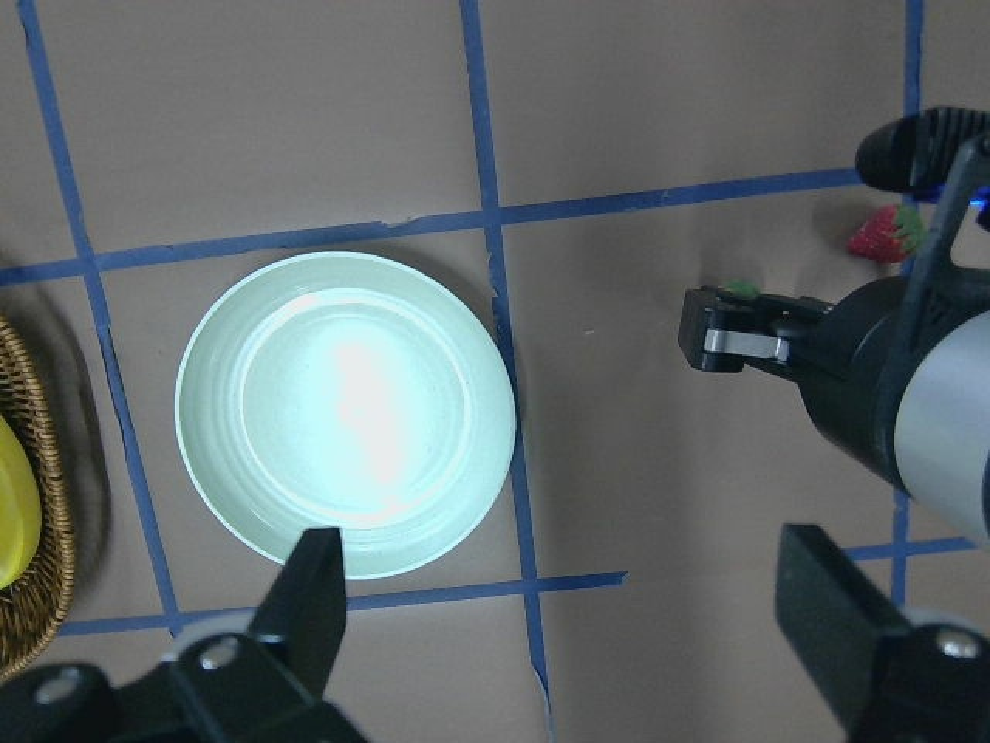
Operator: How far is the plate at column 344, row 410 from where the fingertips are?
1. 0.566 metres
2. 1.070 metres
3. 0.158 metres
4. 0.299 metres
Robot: 4.
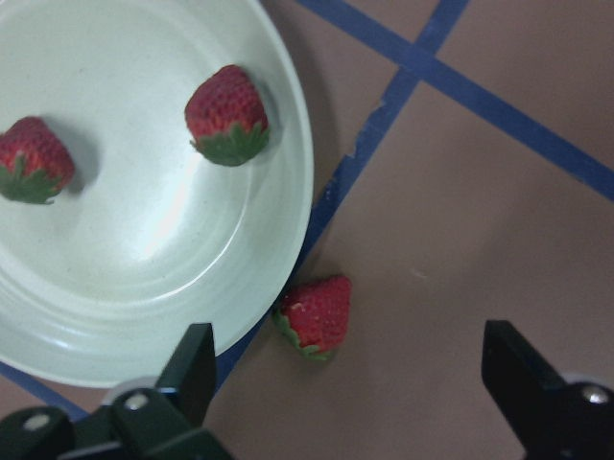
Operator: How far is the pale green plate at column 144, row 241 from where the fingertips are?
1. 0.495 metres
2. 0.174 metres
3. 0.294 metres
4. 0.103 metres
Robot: 4.
